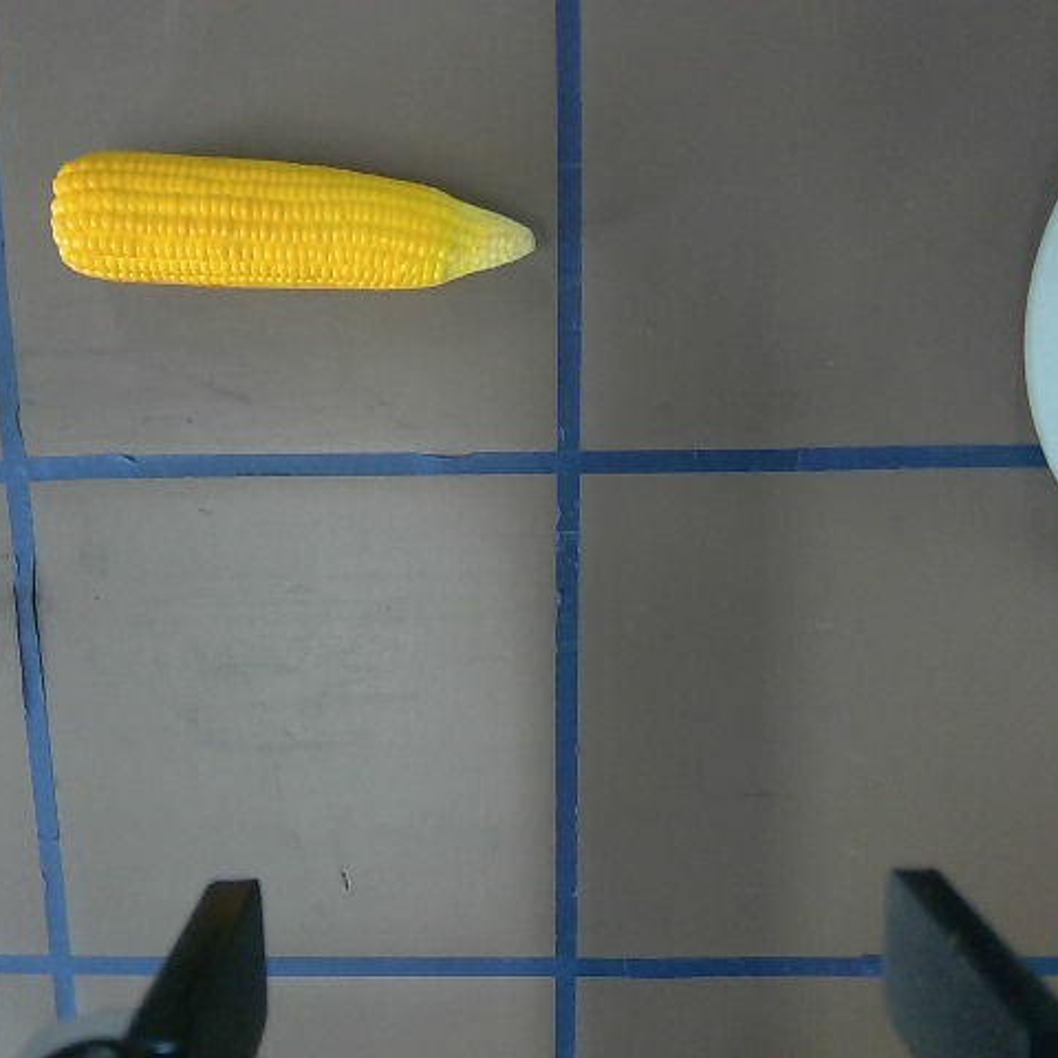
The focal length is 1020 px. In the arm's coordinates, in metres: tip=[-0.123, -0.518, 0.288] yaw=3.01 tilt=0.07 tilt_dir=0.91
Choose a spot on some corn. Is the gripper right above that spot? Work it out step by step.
Corn: at (285, 221)
Going straight down, the gripper lands at: (538, 556)
Offset right in the picture ≈ -0.095 m
Offset up in the picture ≈ 0.136 m
Picture right, in the arm's axes = (cos(yaw), sin(yaw)) = (cos(3.01), sin(3.01)) = (-0.991, 0.131)
Picture up, in the arm's axes = (-sin(yaw), cos(yaw)) = (-0.131, -0.991)
Move = offset right × picture right + offset up × picture up = -0.095 × (-0.991, 0.131) + 0.136 × (-0.131, -0.991) = (0.076, -0.147) m
New position = tip + move = (-0.123, -0.518) + (0.076, -0.147) = (-0.047, -0.665) m
Distance to move = √(0.076² + (-0.147)²) = 0.165 m
Lined up (within 0.02 m)? 0.165 ≥ 0.02, so no
